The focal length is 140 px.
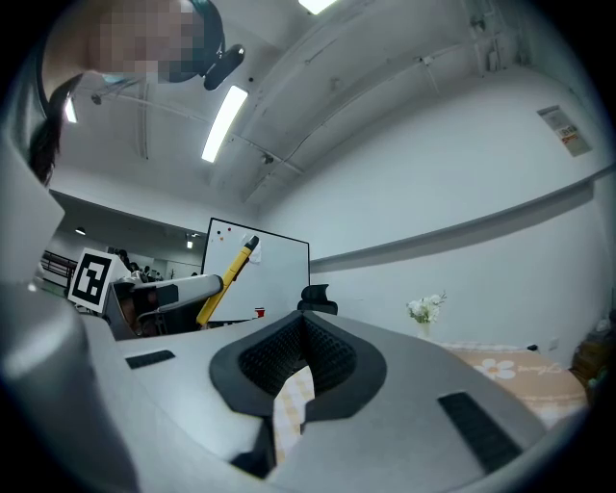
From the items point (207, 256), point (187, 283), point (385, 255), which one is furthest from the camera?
point (385, 255)

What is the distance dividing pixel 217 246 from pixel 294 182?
1.915m

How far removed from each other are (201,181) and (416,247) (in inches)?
154.46

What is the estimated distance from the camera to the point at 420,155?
1.041 metres

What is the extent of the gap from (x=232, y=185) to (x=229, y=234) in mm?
2378

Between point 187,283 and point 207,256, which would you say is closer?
point 187,283

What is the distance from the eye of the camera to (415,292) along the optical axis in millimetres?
1044

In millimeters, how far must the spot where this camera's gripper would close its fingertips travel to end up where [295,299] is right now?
1579

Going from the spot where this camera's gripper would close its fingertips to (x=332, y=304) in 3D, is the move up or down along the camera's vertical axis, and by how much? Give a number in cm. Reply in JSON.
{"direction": "down", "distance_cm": 44.7}

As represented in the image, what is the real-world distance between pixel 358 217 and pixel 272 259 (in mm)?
1005

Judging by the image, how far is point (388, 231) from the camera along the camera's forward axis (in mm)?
1204

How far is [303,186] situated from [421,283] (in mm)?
2094

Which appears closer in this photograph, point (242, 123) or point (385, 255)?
point (385, 255)

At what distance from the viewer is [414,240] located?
1.129m

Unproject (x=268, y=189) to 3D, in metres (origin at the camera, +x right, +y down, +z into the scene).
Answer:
(-0.801, -1.136, 2.904)

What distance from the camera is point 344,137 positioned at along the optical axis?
1.756m

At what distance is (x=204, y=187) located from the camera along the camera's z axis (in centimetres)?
272.8

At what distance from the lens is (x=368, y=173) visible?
4.773 feet

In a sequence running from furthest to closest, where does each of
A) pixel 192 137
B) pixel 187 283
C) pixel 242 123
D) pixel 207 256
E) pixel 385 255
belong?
pixel 192 137, pixel 242 123, pixel 385 255, pixel 207 256, pixel 187 283

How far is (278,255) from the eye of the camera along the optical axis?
155.6 cm

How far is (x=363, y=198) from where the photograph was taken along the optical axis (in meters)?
1.458

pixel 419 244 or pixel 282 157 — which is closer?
pixel 419 244

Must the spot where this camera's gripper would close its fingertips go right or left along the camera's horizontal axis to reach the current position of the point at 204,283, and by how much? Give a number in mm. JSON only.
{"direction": "left", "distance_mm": 113}

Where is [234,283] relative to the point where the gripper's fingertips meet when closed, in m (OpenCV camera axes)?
(-0.625, 0.303, 1.076)

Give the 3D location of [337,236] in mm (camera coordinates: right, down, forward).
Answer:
(354, -77, 1627)

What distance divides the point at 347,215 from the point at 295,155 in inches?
53.22

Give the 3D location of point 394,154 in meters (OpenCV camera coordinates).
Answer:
(0.917, -0.925, 1.244)
